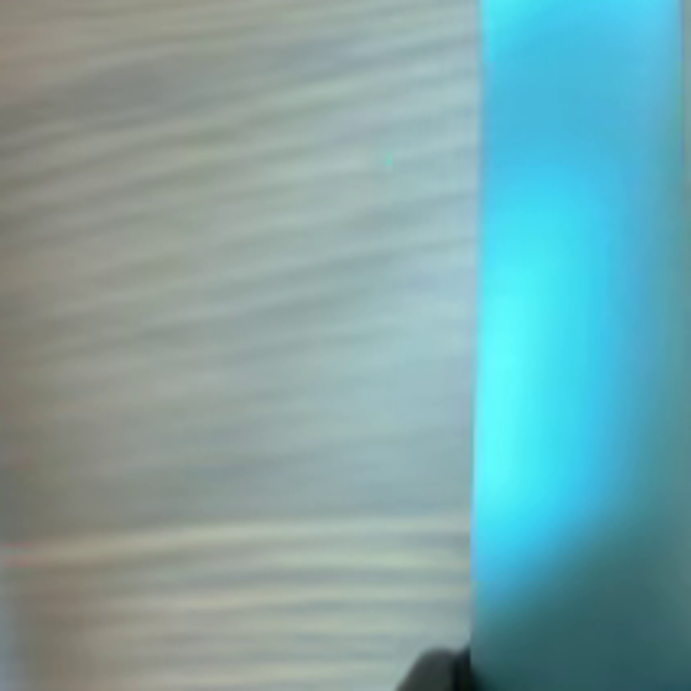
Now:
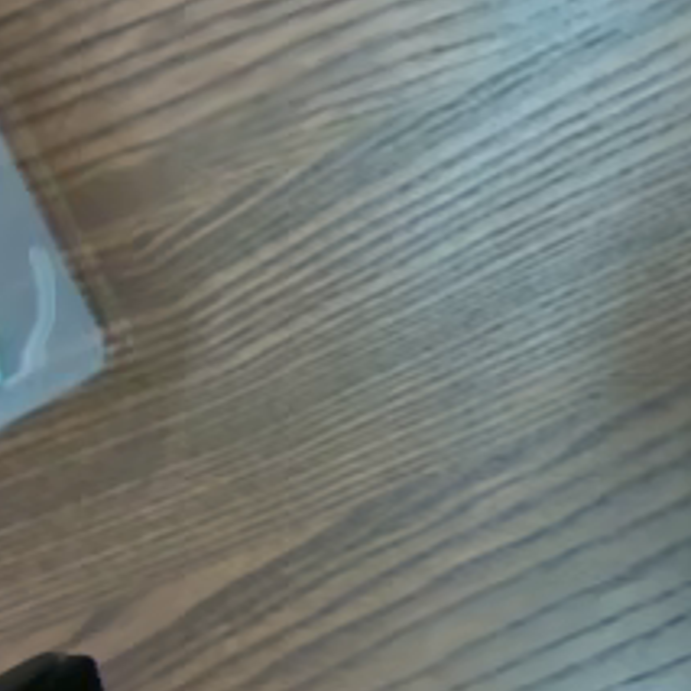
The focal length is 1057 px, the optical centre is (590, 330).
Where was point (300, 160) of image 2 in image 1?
out of view
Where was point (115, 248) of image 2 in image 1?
out of view
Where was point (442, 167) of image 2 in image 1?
out of view
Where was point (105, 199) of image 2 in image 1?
out of view
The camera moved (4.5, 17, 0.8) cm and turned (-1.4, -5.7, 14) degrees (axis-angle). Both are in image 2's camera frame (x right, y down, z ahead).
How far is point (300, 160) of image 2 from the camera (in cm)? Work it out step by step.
In image 1: out of view, so can't triangulate
Depth by eye ≈ 27.4 cm
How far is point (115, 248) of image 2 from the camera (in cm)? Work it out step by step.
In image 1: out of view, so can't triangulate
Depth by eye ≈ 28.4 cm
